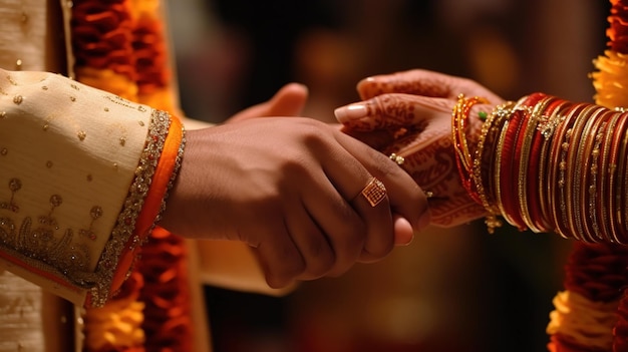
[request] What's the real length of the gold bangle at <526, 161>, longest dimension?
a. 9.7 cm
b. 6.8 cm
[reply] b
